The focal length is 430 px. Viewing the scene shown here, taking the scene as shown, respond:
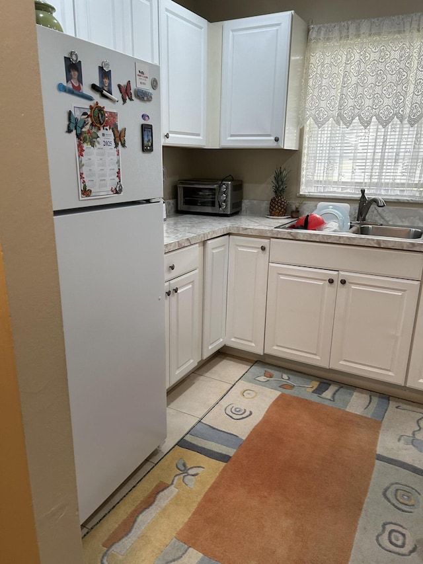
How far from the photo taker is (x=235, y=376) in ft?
8.93

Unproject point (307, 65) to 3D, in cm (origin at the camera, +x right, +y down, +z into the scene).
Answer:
(63, -142, 282)

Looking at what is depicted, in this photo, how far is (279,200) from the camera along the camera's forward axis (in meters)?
3.04

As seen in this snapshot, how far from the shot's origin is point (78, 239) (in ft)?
4.43

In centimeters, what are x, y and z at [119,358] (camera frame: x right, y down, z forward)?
(-34, 29, 161)

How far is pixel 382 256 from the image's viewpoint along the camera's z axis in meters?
2.31

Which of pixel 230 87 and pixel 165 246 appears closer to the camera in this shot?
pixel 165 246

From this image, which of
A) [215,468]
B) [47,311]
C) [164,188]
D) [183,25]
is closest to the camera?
[47,311]

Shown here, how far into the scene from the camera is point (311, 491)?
1.80 meters

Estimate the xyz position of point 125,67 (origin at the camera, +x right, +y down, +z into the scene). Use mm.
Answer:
(-286, -712, 1426)

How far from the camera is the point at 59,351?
0.85 metres

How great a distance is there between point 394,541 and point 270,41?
104 inches

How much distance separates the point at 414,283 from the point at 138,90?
167 centimetres

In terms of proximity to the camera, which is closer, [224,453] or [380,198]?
[224,453]

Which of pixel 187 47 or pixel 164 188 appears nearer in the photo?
pixel 187 47

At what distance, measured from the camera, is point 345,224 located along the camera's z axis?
9.19ft

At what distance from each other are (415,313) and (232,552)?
1.50 metres

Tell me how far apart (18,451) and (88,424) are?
71cm

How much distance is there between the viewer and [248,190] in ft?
10.7

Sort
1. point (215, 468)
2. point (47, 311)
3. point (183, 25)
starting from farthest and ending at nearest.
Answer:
point (183, 25) → point (215, 468) → point (47, 311)

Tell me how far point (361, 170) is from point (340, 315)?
1.04 metres

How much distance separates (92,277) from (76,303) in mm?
107

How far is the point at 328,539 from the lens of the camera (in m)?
1.56
